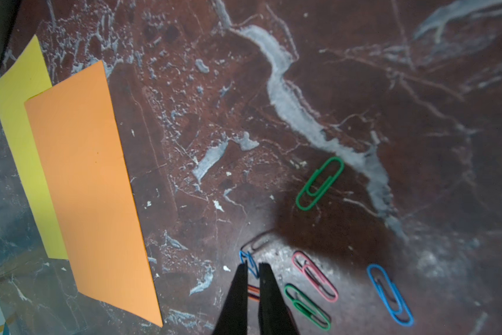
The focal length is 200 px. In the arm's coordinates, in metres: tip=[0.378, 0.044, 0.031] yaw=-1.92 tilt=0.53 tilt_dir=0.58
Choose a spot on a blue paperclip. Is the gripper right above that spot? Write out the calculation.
Blue paperclip: at (402, 307)
Spot straight below the gripper: (253, 273)
Gap right in the picture ≈ 0.064 m
Gap up in the picture ≈ -0.007 m
Picture right, in the arm's axes = (cos(yaw), sin(yaw)) = (cos(-1.92), sin(-1.92)) = (-0.342, -0.940)
Picture up, in the arm's axes = (-sin(yaw), cos(yaw)) = (0.940, -0.342)
Move = gap right * picture right + gap up * picture up = 0.064 * (-0.342, -0.940) + (-0.007) * (0.940, -0.342) = (-0.028, -0.058) m
New position = tip + move = (0.378, 0.044) + (-0.028, -0.058) = (0.350, -0.014) m
Distance to move = sqrt((-0.028)^2 + (-0.058)^2) = 0.064 m
Lined up (within 0.02 m)? 0.064 >= 0.02, so no
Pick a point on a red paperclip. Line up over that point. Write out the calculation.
Red paperclip: at (308, 269)
Spot straight below the gripper: (253, 273)
Gap right in the picture ≈ 0.023 m
Gap up in the picture ≈ -0.003 m
Picture right, in the arm's axes = (cos(yaw), sin(yaw)) = (cos(-1.92), sin(-1.92)) = (-0.342, -0.940)
Picture up, in the arm's axes = (-sin(yaw), cos(yaw)) = (0.940, -0.342)
Move = gap right * picture right + gap up * picture up = 0.023 * (-0.342, -0.940) + (-0.003) * (0.940, -0.342) = (-0.011, -0.021) m
New position = tip + move = (0.378, 0.044) + (-0.011, -0.021) = (0.367, 0.023) m
Distance to move = sqrt((-0.011)^2 + (-0.021)^2) = 0.024 m
Already lined up (within 0.02 m)? 0.024 >= 0.02, so no
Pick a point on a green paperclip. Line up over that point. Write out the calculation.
Green paperclip: at (320, 192)
Spot straight below the gripper: (253, 273)
Gap right in the picture ≈ 0.027 m
Gap up in the picture ≈ 0.037 m
Picture right, in the arm's axes = (cos(yaw), sin(yaw)) = (cos(-1.92), sin(-1.92)) = (-0.342, -0.940)
Picture up, in the arm's axes = (-sin(yaw), cos(yaw)) = (0.940, -0.342)
Move = gap right * picture right + gap up * picture up = 0.027 * (-0.342, -0.940) + 0.037 * (0.940, -0.342) = (0.026, -0.038) m
New position = tip + move = (0.378, 0.044) + (0.026, -0.038) = (0.404, 0.006) m
Distance to move = sqrt(0.026^2 + (-0.038)^2) = 0.046 m
Already lined up (within 0.02 m)? 0.046 >= 0.02, so no
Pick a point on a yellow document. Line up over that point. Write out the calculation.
Yellow document: at (24, 81)
Spot straight below the gripper: (253, 273)
Gap right in the picture ≈ -0.270 m
Gap up in the picture ≈ 0.108 m
Picture right, in the arm's axes = (cos(yaw), sin(yaw)) = (cos(-1.92), sin(-1.92)) = (-0.342, -0.940)
Picture up, in the arm's axes = (-sin(yaw), cos(yaw)) = (0.940, -0.342)
Move = gap right * picture right + gap up * picture up = -0.270 * (-0.342, -0.940) + 0.108 * (0.940, -0.342) = (0.194, 0.217) m
New position = tip + move = (0.378, 0.044) + (0.194, 0.217) = (0.572, 0.261) m
Distance to move = sqrt(0.194^2 + 0.217^2) = 0.291 m
Already lined up (within 0.02 m)? 0.291 >= 0.02, so no
